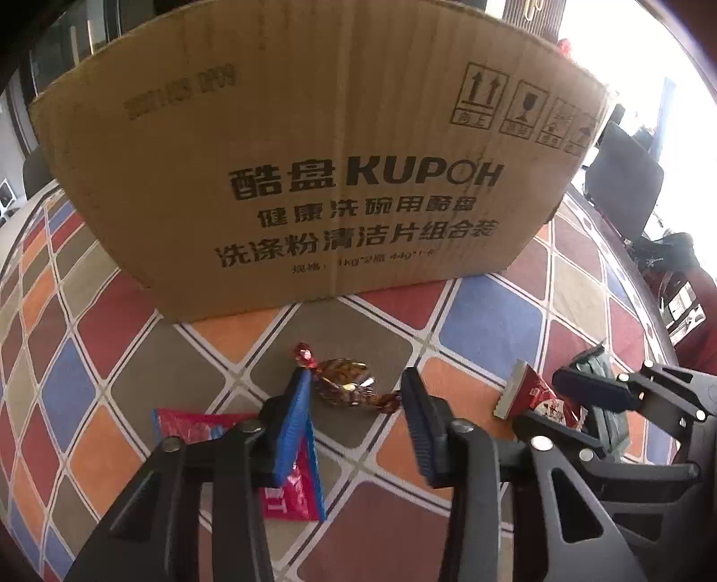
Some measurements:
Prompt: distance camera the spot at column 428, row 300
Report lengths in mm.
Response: roughly 165 mm

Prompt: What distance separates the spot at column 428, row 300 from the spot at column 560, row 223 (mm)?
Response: roughly 204 mm

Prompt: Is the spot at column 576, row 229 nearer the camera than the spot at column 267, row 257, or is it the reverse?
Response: the spot at column 267, row 257

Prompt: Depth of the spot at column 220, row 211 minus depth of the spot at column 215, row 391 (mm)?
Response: roughly -44 mm

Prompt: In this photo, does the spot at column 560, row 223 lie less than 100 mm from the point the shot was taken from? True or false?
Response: false

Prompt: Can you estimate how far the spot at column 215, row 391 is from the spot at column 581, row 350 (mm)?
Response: roughly 244 mm

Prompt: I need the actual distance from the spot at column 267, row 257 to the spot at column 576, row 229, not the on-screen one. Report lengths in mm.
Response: roughly 313 mm

